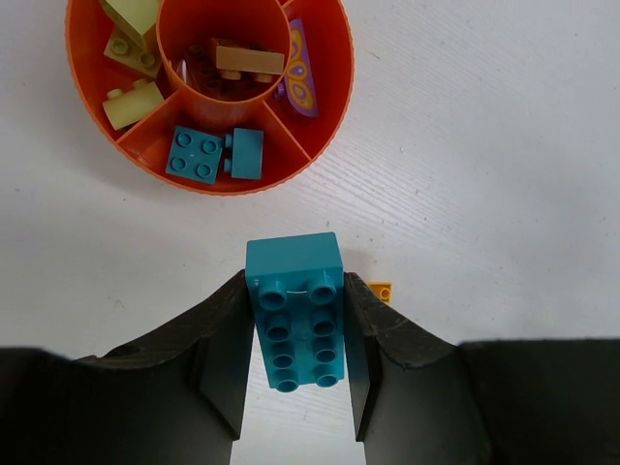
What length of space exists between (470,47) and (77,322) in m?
0.401

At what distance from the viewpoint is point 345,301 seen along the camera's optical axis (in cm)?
12.6

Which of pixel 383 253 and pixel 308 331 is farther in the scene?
pixel 383 253

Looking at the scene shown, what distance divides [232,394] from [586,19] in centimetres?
48.0

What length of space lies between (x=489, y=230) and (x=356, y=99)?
0.603 feet

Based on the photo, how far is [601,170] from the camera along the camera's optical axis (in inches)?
15.95

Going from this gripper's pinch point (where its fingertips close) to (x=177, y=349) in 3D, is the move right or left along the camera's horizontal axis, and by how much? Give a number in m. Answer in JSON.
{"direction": "left", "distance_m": 0.021}

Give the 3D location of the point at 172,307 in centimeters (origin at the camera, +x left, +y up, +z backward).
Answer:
(11.0, -5.5, -29.7)

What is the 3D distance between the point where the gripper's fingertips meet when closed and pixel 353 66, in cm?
13.6

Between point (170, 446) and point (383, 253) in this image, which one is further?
point (383, 253)

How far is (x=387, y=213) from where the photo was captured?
13.35 inches

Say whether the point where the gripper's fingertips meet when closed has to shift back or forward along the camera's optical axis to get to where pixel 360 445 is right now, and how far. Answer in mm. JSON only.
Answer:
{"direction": "back", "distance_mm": 61}

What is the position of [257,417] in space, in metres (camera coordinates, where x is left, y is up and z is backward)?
(0.048, -0.156, -0.328)

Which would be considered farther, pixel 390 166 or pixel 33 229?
pixel 390 166

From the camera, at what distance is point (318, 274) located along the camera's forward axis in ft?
0.417

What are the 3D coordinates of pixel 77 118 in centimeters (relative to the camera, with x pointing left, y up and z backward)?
(16.5, 8.4, -26.2)

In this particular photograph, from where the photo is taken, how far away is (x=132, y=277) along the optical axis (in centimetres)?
28.6

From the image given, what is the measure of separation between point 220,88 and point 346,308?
0.510 feet

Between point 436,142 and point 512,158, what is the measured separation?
0.089 metres

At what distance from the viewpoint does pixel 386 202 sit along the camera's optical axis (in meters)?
0.337

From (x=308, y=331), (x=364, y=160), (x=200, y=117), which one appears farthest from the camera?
(x=364, y=160)

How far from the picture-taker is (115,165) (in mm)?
273

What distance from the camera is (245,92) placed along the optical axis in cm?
20.9

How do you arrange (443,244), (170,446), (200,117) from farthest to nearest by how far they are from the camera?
(443,244) > (200,117) > (170,446)

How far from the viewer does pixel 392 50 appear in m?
0.322

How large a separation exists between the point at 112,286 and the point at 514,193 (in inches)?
14.70

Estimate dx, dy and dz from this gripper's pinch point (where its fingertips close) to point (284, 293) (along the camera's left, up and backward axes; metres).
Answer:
(0.004, -0.002, 0.023)
